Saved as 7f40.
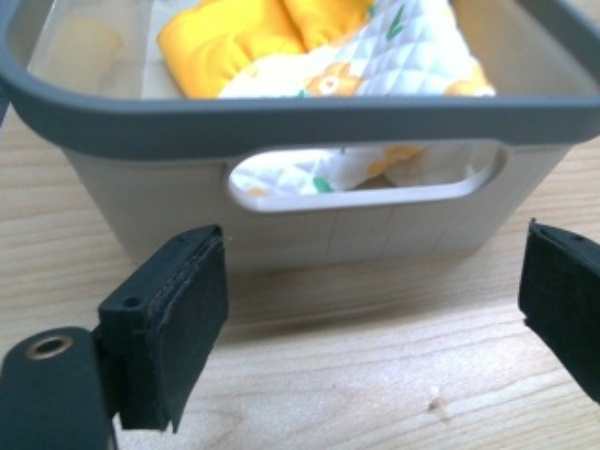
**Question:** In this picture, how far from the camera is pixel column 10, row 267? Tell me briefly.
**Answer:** The camera depth at pixel column 10, row 267 is 6.6 in.

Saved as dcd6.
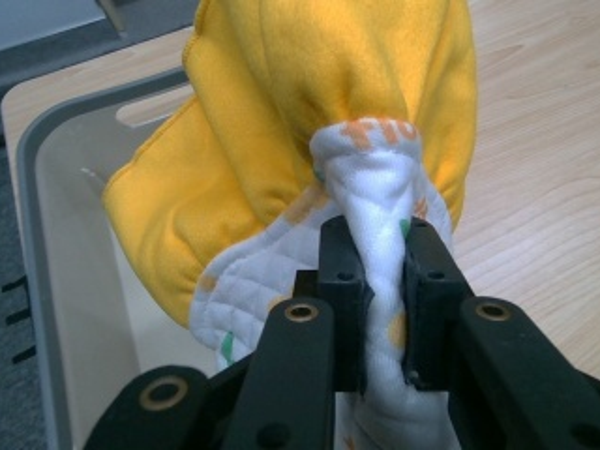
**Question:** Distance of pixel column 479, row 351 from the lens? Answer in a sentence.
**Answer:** The distance between the lens and pixel column 479, row 351 is 2.4 in.

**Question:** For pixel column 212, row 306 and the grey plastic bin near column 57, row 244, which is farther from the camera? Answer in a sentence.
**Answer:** Of pixel column 212, row 306 and the grey plastic bin near column 57, row 244, the camera is farther from the grey plastic bin near column 57, row 244.

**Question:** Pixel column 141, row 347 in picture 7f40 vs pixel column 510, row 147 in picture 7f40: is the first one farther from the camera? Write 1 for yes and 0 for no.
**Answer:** 0

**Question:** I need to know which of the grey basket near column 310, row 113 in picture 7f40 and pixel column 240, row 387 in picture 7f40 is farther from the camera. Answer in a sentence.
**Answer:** Checking the grey basket near column 310, row 113 in picture 7f40 against pixel column 240, row 387 in picture 7f40, the farther from the camera turns out to be pixel column 240, row 387 in picture 7f40.

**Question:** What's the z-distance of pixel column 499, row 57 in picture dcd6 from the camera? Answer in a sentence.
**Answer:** Looking through the camera, pixel column 499, row 57 in picture dcd6 is about 15.1 in away.

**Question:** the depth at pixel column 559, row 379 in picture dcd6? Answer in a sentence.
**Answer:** The depth of pixel column 559, row 379 in picture dcd6 is 2.1 in.

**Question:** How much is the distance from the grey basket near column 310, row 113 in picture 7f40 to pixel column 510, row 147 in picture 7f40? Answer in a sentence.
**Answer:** Measured point to point, the grey basket near column 310, row 113 in picture 7f40 and pixel column 510, row 147 in picture 7f40 are 2.5 in apart.

